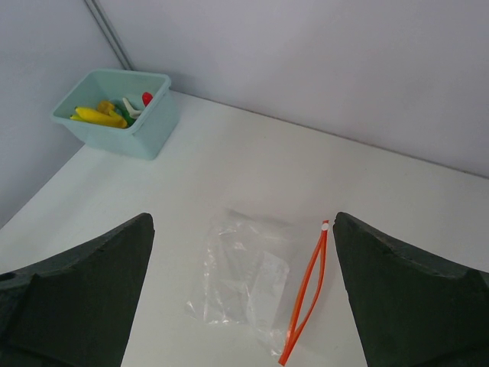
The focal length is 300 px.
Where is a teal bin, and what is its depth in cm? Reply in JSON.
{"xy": [141, 141], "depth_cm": 74.6}
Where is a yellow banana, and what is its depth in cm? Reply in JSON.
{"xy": [92, 116], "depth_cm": 76.8}
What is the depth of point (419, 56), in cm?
52.0
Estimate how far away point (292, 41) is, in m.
0.627
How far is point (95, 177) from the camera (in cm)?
83.4
